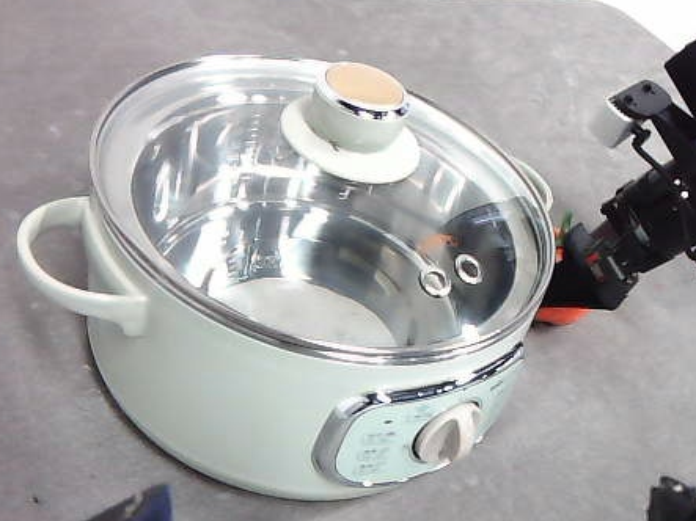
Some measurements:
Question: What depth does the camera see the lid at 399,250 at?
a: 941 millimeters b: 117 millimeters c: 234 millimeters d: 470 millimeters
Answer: d: 470 millimeters

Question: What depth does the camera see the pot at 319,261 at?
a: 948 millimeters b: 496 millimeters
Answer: b: 496 millimeters

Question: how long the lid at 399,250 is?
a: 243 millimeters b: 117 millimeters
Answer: a: 243 millimeters

